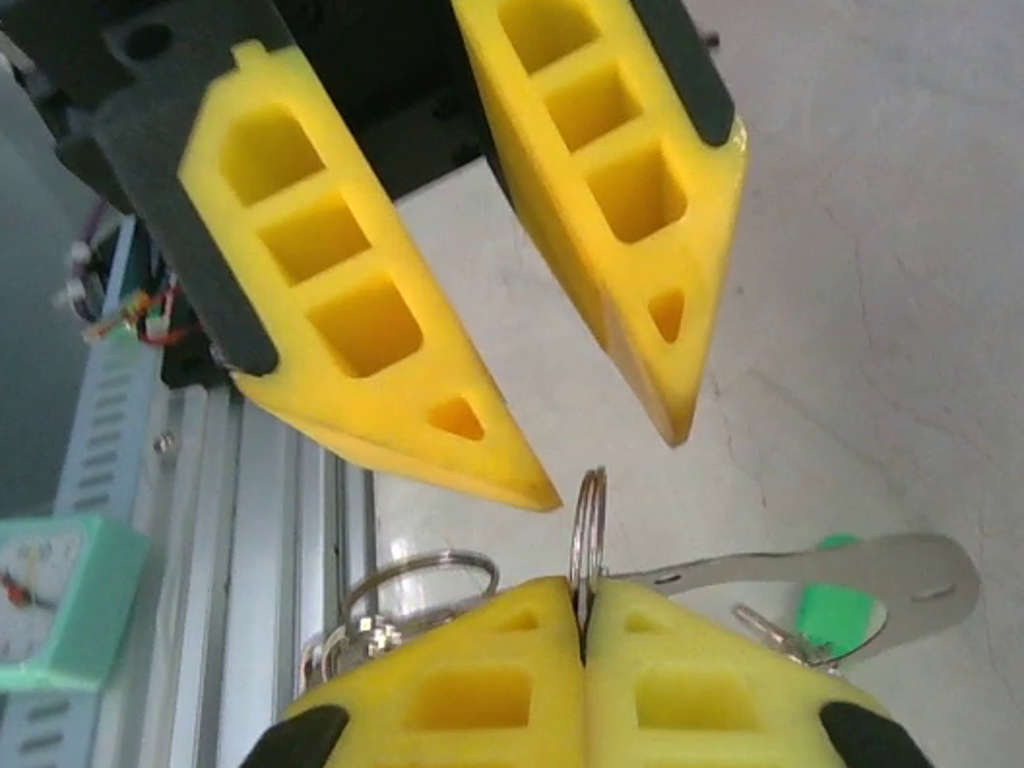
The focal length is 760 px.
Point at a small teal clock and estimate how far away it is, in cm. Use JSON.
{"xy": [47, 586], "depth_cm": 28.9}
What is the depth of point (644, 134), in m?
0.094
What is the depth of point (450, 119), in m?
0.143
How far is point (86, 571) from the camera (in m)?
0.287
